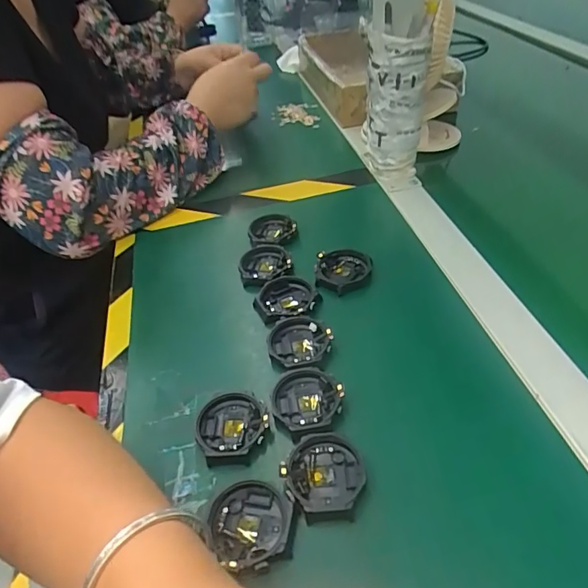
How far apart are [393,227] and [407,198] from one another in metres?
0.04

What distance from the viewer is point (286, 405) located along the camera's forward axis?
0.34m

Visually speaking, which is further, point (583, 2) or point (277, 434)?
point (583, 2)

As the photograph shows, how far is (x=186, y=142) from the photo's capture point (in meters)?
0.55

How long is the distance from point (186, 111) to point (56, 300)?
29.0cm

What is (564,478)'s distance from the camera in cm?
28.4

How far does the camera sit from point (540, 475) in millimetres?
291

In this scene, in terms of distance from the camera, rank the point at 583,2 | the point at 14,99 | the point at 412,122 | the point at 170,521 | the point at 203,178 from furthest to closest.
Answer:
the point at 583,2
the point at 203,178
the point at 412,122
the point at 14,99
the point at 170,521

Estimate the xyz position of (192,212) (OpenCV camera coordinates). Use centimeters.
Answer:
(-11.6, -9.3, 53.9)

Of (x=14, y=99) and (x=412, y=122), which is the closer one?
(x=14, y=99)

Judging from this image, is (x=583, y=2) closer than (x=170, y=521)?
No

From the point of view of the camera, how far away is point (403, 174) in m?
0.54

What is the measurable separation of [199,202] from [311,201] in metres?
0.13

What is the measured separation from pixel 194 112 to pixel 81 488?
1.429ft

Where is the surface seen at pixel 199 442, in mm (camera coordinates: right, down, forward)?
(-63, 99, 316)

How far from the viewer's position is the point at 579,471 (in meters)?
0.28

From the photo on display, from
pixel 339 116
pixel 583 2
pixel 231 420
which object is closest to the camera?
pixel 231 420

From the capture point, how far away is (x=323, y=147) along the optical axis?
0.64 metres

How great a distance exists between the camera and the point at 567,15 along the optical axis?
106.1 centimetres

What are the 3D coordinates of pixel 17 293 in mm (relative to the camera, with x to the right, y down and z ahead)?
(-361, 0, 616)

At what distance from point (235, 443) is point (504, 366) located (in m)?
0.20

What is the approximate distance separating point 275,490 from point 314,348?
0.12 metres

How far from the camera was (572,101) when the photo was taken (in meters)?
0.84
